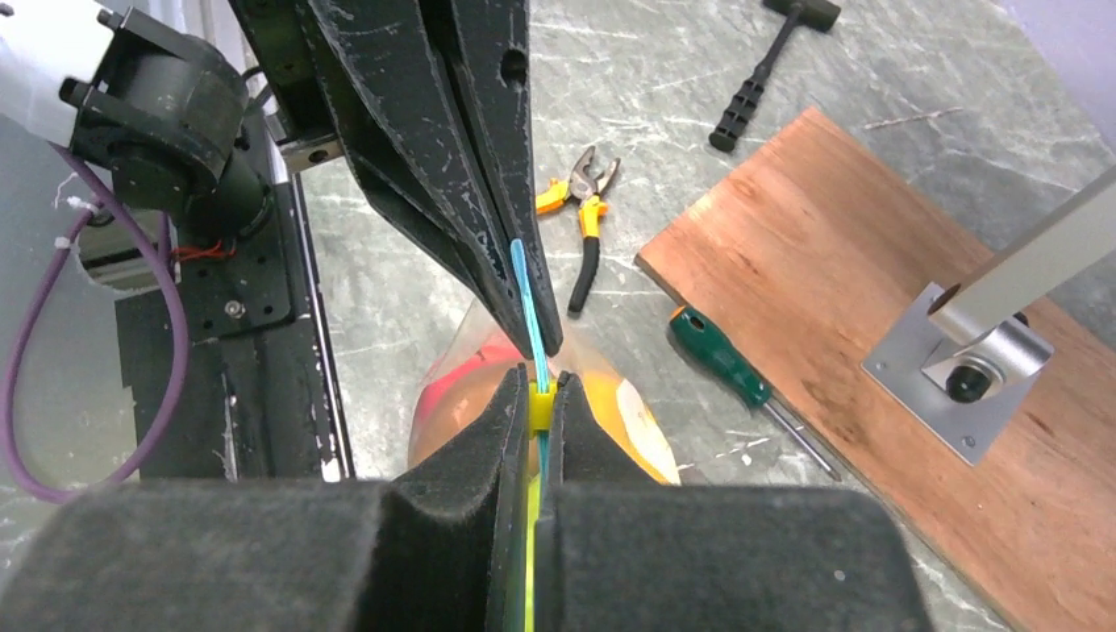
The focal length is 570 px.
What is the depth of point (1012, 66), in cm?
55.1
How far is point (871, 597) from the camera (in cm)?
2.9
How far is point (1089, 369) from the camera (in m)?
0.426
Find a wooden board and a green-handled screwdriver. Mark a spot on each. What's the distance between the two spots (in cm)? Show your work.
Wooden board: pixel (803, 253), depth ~ 44.2 cm
Green-handled screwdriver: pixel (699, 335), depth ~ 39.8 cm
Difference in the image plane ~ 11.0 cm
Depth difference = 44.2 - 39.8 = 4.4 cm
Straight-line distance = sqrt(difference in the image plane**2 + depth difference**2) = sqrt(11.0**2 + 4.4**2) = 11.8 cm
